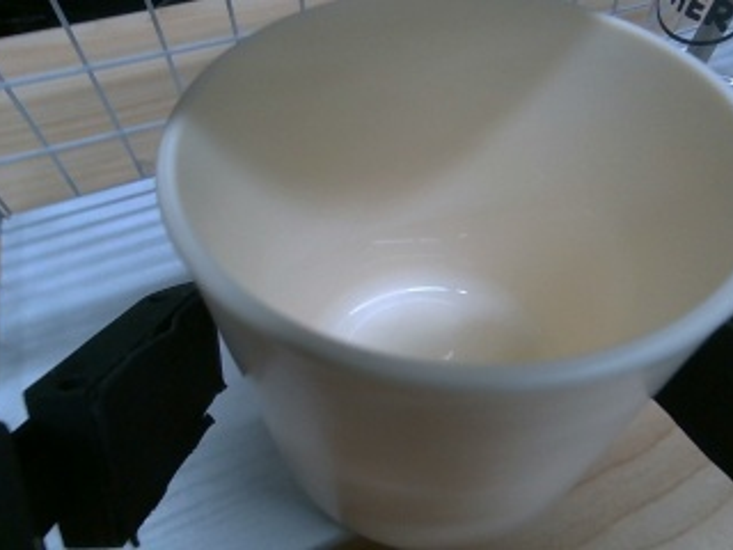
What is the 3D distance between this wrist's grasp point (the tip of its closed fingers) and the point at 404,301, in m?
0.04

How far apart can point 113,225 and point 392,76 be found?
13.2 centimetres

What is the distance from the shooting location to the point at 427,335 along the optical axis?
143mm

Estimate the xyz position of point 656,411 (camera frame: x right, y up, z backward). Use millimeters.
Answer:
(90, -42, -151)

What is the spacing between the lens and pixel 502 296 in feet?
0.47

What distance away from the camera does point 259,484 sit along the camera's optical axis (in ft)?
0.43

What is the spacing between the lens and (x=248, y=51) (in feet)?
0.27

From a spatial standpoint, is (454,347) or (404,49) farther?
(454,347)

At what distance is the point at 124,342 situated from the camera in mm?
72

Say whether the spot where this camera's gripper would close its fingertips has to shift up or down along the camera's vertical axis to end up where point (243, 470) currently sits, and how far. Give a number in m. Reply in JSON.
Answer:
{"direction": "down", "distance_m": 0.044}

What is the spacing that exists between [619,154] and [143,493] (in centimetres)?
9.7

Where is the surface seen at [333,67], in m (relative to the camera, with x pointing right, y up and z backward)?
(-0.006, 0.040, -0.095)

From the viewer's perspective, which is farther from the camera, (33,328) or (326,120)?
(33,328)

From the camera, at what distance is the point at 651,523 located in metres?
0.13

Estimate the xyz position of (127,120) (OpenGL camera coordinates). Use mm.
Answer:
(-119, 77, -251)

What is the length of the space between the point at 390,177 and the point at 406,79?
2.8 centimetres

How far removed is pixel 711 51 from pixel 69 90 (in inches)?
11.83

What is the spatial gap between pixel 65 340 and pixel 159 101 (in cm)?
15.0

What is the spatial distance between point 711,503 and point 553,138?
115 mm

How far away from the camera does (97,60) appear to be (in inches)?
11.16

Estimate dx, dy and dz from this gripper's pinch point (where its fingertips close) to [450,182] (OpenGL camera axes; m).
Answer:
(0.008, 0.031, -0.014)

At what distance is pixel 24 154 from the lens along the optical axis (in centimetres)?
18.5

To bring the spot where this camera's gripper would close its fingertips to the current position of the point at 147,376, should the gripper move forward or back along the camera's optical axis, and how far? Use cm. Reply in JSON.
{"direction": "back", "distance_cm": 4.1}

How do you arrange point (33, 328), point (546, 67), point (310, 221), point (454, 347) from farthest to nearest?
point (33, 328)
point (454, 347)
point (310, 221)
point (546, 67)

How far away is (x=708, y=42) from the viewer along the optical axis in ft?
0.58

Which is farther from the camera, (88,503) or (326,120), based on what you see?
(326,120)

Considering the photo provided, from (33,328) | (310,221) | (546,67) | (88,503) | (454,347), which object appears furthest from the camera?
(33,328)
